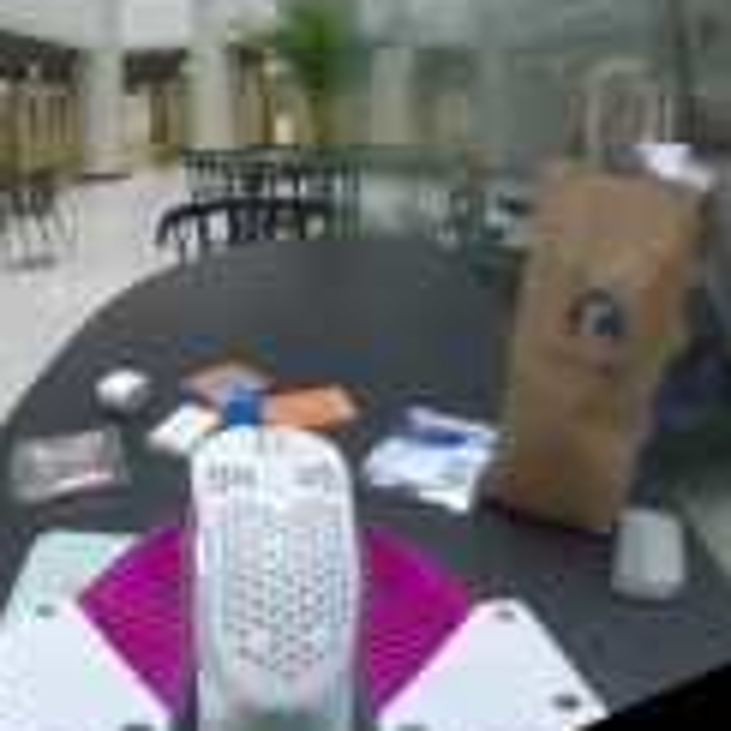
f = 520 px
Identify the one closer to the camera: the brown paper bag seen at (602, 338) or the spot at pixel (164, 374). Tell me briefly.
It looks like the brown paper bag seen at (602, 338) is nearer.
Identify the one closer to the camera: the small white cup seen at (656, 548) or the spot at pixel (596, 20). Tell me briefly.
It looks like the small white cup seen at (656, 548) is nearer.
Identify the one closer to the camera: the spot at pixel (68, 590) or the round dark table seen at (2, 518). Tell me briefly.
It looks like the spot at pixel (68, 590) is nearer.
Identify the one closer to the camera: the spot at pixel (434, 344) or the spot at pixel (638, 422). Tell me briefly.
It looks like the spot at pixel (638, 422) is nearer.
